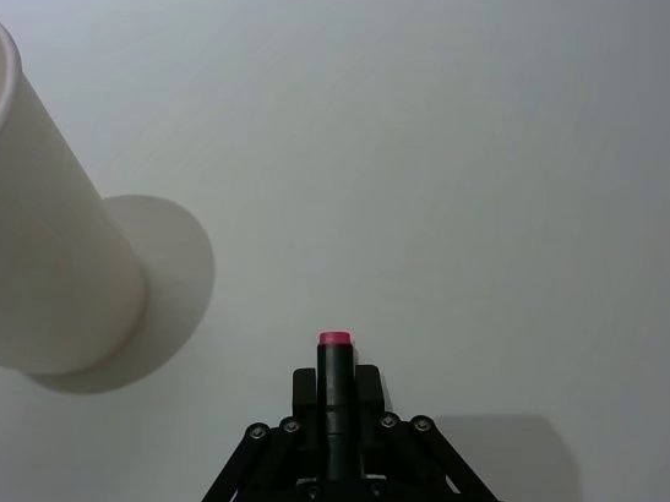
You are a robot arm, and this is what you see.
Query: Please report the distance between the lens and pixel (191, 423).
Result: around 0.18 meters
Query: Which object, the red-tipped pen at (335, 353) or pixel (609, 399), has more distance to the camera?
Result: pixel (609, 399)
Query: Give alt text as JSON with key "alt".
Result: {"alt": "A black gripper holding a dark, pen-like object with a pinkish-red tip over a pale surface, with a white cup-like object at left"}
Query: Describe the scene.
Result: A black gripper at the bottom holds a dark, slim cylinder with a pinkish-red end. A white, cup-like object stands at the left edge and casts a rounded shadow. The rest of the view is a plain, pale surface with another soft shadow at the lower right.
Query: Identify the one closer to the camera: pixel (431, 348) or pixel (294, 158).
Result: pixel (431, 348)
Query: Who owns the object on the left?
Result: Can't tell from the photo.
